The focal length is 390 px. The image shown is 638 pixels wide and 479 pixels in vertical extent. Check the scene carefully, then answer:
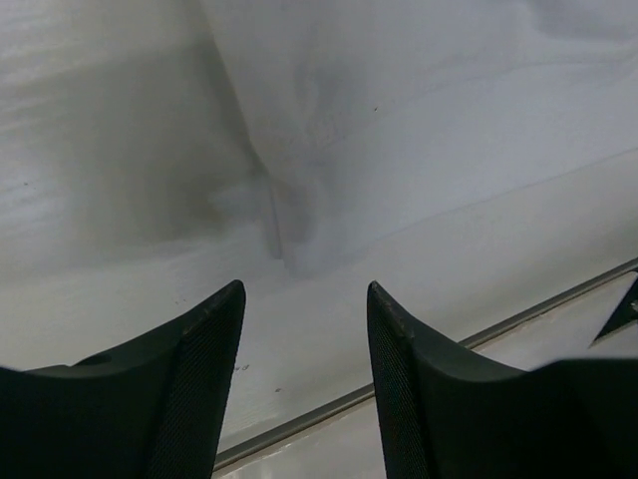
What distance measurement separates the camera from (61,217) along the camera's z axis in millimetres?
131

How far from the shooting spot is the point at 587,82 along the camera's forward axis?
0.623ft

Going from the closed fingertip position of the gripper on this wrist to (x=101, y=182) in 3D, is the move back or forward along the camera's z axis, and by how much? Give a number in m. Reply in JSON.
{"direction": "back", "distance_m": 0.020}

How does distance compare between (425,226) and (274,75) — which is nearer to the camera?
(274,75)

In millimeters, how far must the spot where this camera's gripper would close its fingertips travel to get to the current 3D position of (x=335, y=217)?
42

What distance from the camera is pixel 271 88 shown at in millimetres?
133

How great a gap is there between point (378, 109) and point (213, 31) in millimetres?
67

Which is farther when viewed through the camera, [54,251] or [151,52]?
[54,251]

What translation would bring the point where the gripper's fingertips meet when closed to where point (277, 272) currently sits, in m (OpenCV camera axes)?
(-0.014, -0.002, 0.036)

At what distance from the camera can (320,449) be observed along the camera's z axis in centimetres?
30.9

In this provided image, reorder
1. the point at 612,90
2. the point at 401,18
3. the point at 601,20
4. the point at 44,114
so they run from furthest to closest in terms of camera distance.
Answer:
the point at 612,90 → the point at 601,20 → the point at 401,18 → the point at 44,114

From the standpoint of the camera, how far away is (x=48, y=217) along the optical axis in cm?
13.0

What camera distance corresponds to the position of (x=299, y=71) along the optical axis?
13.4cm

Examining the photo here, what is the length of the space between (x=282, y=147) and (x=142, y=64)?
2.11 inches

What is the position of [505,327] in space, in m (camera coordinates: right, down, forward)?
(0.151, 0.070, 0.317)

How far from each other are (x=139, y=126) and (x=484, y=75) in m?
0.137

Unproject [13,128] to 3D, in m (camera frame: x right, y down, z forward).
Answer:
(-0.088, -0.032, 0.111)

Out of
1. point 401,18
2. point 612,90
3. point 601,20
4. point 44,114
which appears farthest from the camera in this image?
point 612,90

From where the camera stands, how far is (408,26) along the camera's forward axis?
5.47 inches

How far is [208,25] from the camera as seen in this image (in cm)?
11.5

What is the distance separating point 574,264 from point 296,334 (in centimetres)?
23.2

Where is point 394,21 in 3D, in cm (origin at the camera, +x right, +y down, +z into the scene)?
(2.6, -7.7, 13.6)

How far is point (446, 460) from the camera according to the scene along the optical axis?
0.061 m

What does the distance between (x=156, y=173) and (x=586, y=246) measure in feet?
1.004

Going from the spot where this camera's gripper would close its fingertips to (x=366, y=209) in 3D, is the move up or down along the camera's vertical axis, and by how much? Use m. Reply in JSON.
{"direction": "up", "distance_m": 0.032}

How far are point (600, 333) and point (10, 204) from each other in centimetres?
50.8

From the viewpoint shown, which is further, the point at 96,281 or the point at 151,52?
the point at 96,281
